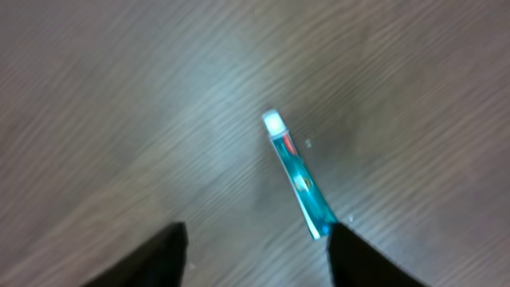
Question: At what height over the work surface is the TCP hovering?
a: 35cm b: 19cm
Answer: b

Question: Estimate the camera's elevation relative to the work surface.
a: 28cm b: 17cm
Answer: a

